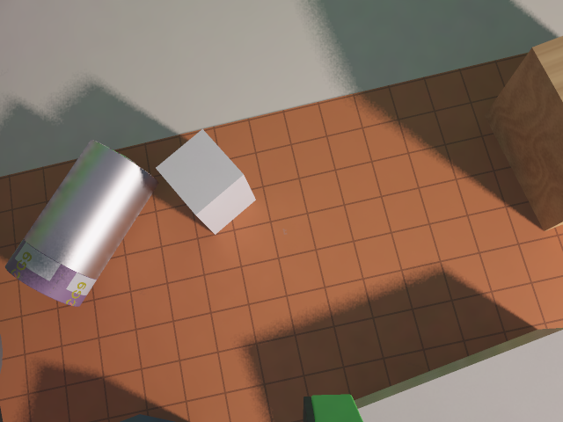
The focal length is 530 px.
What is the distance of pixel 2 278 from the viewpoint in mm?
235

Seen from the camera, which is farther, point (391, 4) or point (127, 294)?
point (391, 4)

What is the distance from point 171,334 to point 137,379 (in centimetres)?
2.3

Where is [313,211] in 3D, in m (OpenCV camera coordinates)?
(0.014, 0.000, 0.231)

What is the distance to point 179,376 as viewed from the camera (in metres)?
0.22

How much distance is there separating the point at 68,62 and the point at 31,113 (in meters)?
0.03

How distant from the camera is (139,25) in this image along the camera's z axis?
26.1 cm

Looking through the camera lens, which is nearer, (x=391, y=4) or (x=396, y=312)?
(x=396, y=312)

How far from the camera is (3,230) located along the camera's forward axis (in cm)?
24.1

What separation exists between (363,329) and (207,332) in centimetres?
6.5

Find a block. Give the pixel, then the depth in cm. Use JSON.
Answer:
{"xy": [208, 181], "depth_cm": 20.0}

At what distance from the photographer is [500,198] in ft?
0.74

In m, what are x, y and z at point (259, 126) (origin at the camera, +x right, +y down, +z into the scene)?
(-0.010, -0.039, 0.243)

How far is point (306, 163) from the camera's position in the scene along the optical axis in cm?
23.7

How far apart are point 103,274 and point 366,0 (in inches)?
6.93

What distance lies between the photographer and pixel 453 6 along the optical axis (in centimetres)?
25.0

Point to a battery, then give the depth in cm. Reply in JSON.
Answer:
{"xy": [82, 225], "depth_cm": 20.5}

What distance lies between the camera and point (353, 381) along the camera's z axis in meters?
0.21
